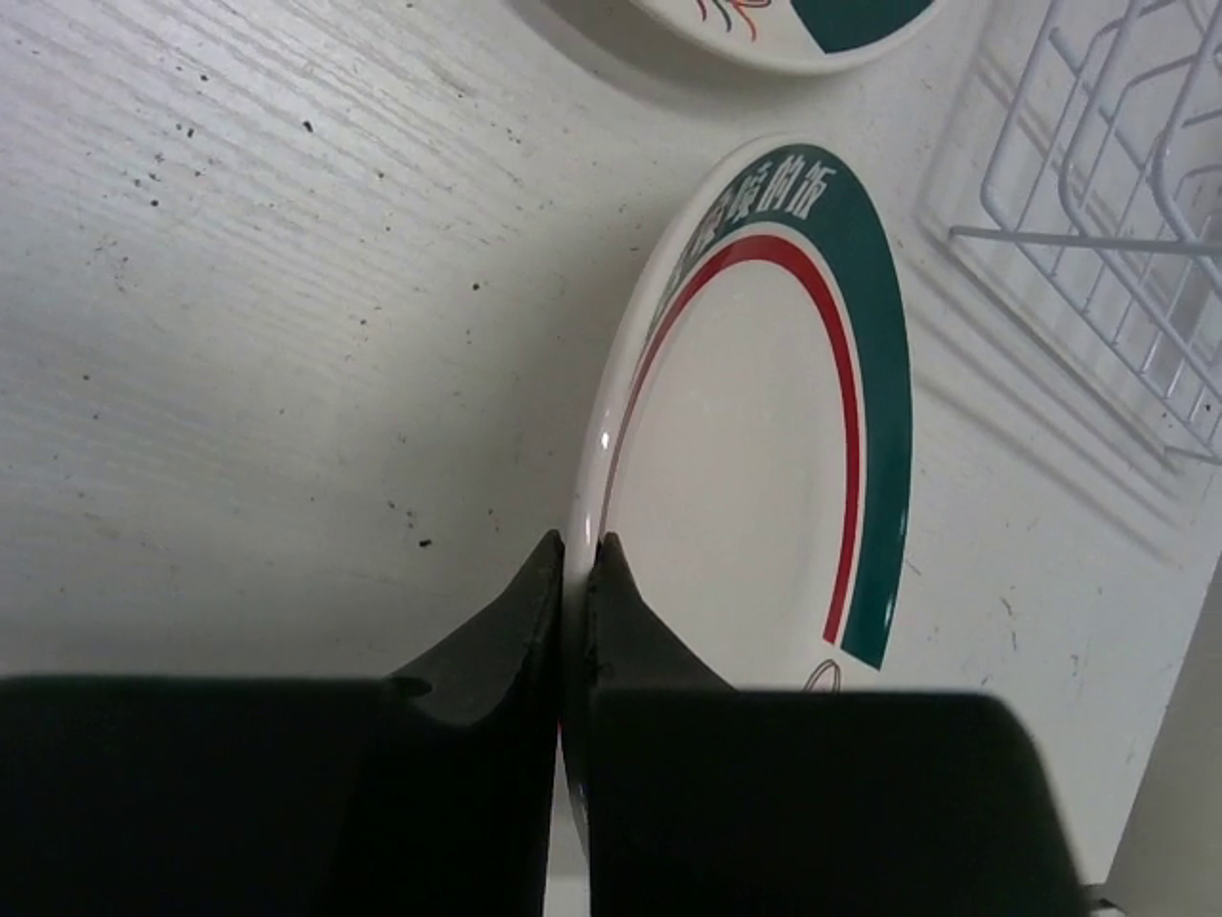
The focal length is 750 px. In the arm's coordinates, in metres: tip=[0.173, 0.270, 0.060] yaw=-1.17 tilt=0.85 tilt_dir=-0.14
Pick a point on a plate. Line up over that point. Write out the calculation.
Plate: at (787, 37)
Going straight down, the gripper lands at: (488, 502)
Error right in the picture ≈ 0.079 m
Error up in the picture ≈ 0.121 m
Picture right, in the arm's axes = (cos(yaw), sin(yaw)) = (cos(-1.17), sin(-1.17)) = (0.390, -0.921)
Picture up, in the arm's axes = (-sin(yaw), cos(yaw)) = (0.921, 0.390)
Move = error right × picture right + error up × picture up = 0.079 × (0.390, -0.921) + 0.121 × (0.921, 0.390) = (0.142, -0.026) m
Goal = tip + move = (0.173, 0.270) + (0.142, -0.026) = (0.315, 0.244) m
Distance to move = √(0.142² + (-0.026)²) = 0.144 m
Lined up before the move (within 0.02 m)? 0.144 ≥ 0.02, so no
